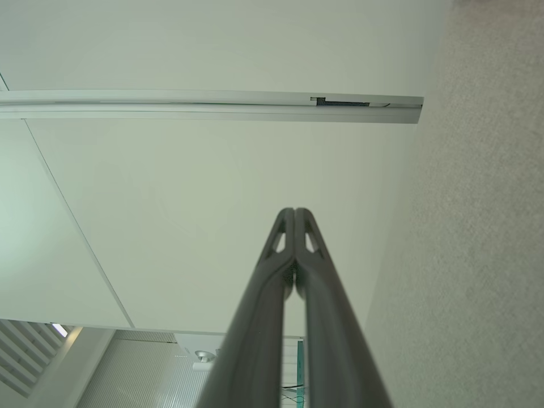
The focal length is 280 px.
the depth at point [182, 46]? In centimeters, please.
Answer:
Approximately 60.8 centimeters.
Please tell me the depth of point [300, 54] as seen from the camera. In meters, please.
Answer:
Roughly 0.585 meters from the viewpoint.
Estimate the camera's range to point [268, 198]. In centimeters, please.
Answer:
Roughly 81.6 centimeters.
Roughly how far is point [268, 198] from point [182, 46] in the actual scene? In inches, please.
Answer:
roughly 16.6 inches
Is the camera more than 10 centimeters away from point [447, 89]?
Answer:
Yes.
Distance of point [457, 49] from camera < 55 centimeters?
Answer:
Yes.
